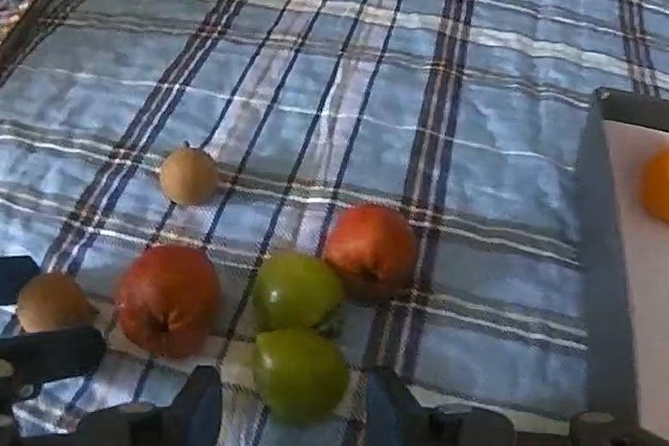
### What is the distance between the green fruit @ (299, 370) and the blue plaid cloth @ (420, 60), measured point to point? Use m.
Somewhere around 0.195 m.

### Estimate how far from the lens the green fruit @ (299, 370) is. Use m.
0.182 m, roughly.

### Width across the green fruit @ (299, 370), please. Use m.
About 0.028 m across.

